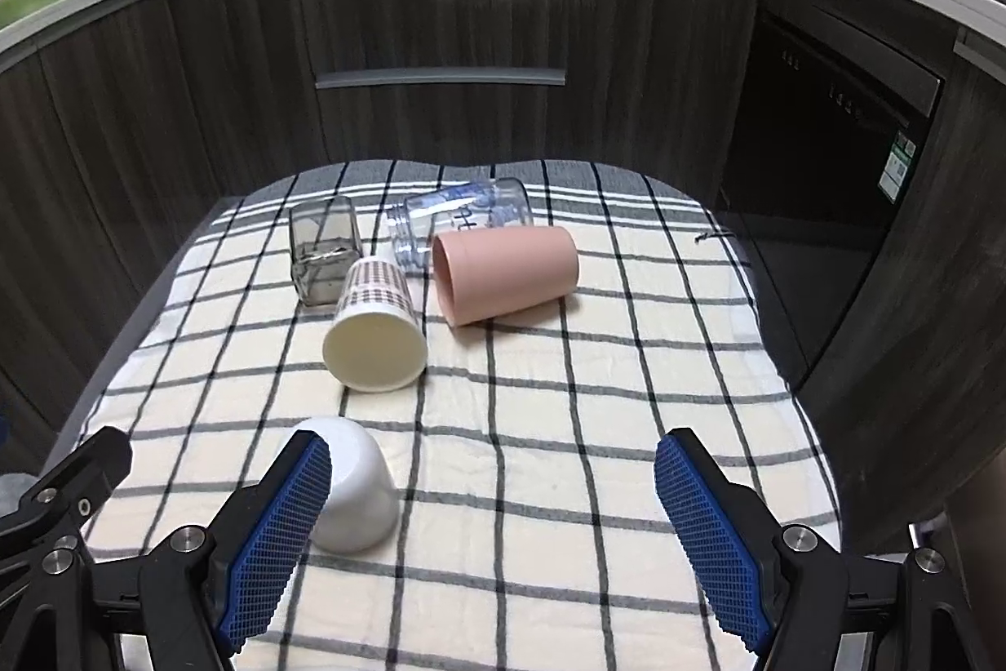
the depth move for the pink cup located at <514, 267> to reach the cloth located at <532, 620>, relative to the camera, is closer
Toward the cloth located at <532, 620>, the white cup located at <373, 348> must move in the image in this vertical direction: down.
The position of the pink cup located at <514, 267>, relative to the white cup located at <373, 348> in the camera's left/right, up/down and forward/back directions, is 98 mm right, 58 mm up and 39 mm forward.
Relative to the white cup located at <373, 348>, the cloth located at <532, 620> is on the right in the image.
